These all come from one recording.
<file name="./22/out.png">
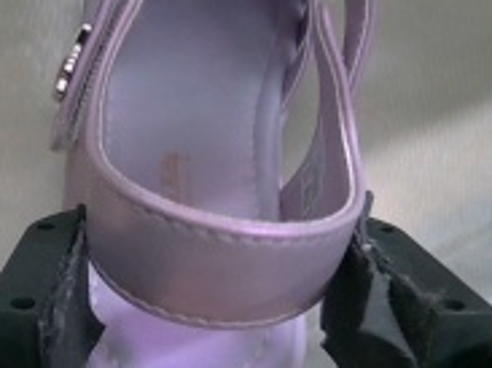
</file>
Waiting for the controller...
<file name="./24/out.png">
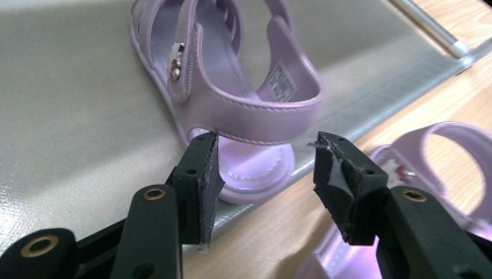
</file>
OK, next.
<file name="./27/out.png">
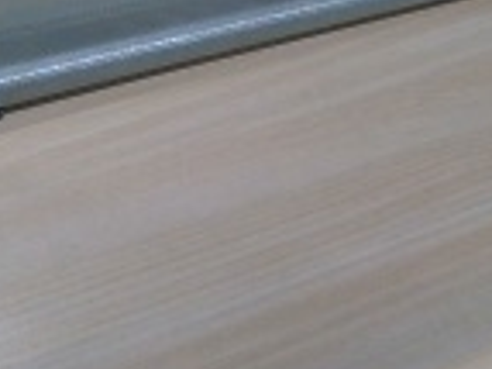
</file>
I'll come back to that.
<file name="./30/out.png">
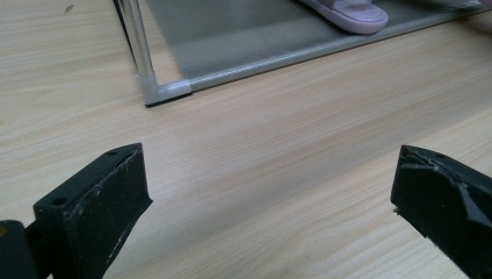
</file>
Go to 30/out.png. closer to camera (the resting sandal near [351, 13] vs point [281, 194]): Point [281, 194]
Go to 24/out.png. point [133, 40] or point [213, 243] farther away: Point [133, 40]
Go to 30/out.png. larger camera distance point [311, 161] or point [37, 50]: Point [37, 50]
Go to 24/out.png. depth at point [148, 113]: 6.2 in
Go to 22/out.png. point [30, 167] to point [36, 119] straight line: 0.7 in
